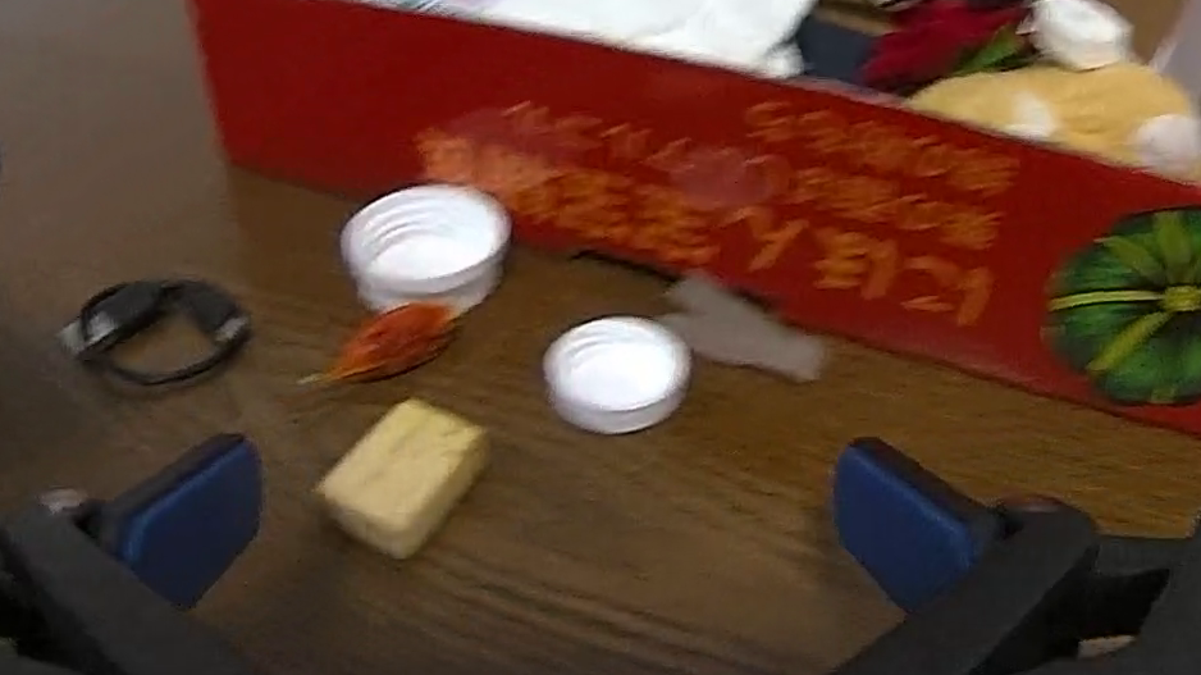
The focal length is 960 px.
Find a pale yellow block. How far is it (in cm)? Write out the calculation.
Location: (411, 468)
Edges: (366, 434), (447, 512)
Apparent size = √((447 - 366)² + (512 - 434)²) = 112 px
Physical size ≈ 2.4 cm
Distance from the camera = focal length · physical size / apparent size = 960 · 2.4 / 112 = 20.6 cm
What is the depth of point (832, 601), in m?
0.174
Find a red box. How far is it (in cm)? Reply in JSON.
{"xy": [1073, 277], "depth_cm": 19.4}
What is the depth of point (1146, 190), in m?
0.174
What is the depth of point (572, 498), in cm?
19.8
